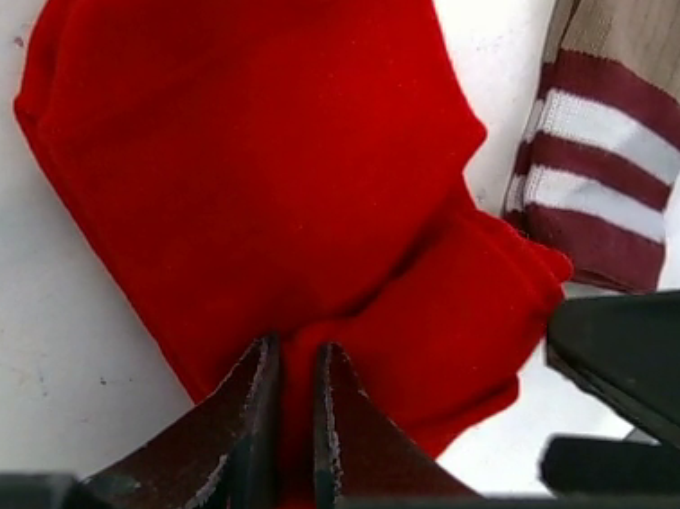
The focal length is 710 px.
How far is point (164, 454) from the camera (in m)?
0.09
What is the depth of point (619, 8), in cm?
17.5
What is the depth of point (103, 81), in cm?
11.2
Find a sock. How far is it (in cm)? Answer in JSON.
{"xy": [252, 130], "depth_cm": 12.9}
